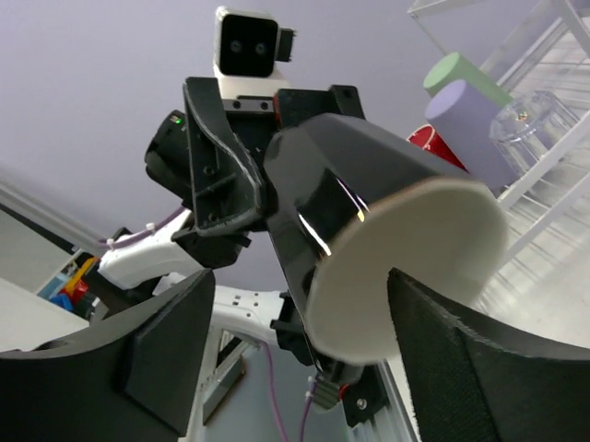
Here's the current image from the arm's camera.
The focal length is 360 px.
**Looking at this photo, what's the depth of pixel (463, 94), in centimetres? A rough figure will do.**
41 centimetres

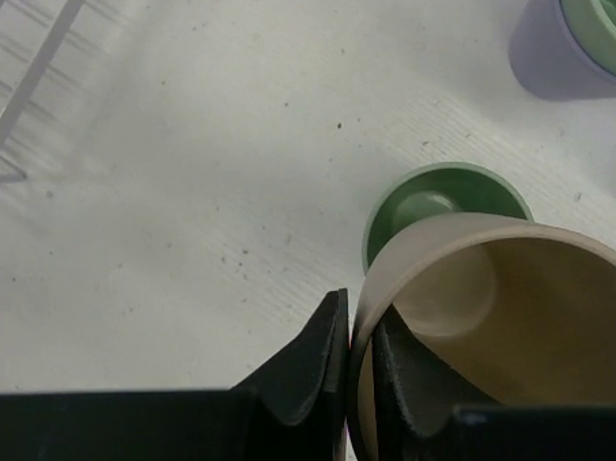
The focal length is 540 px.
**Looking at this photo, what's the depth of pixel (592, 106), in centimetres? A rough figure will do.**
31 centimetres

